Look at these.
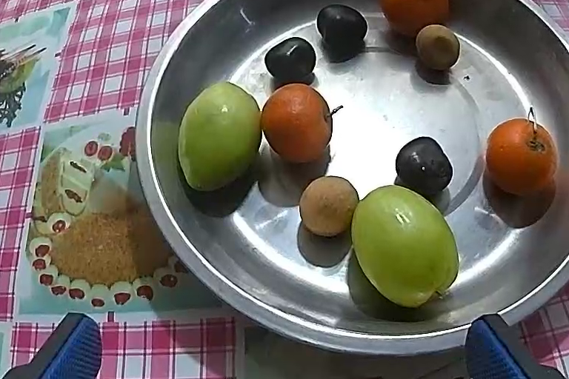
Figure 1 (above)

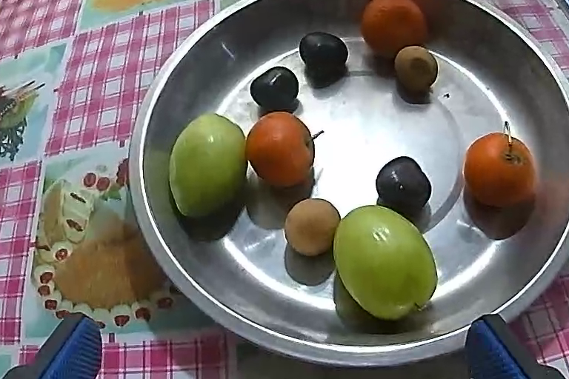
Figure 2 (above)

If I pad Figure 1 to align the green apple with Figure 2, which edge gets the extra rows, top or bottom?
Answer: top
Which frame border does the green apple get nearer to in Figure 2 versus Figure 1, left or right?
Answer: right
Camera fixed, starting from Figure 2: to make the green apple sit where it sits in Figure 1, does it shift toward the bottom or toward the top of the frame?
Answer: toward the top
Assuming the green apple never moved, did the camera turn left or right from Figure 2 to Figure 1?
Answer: right
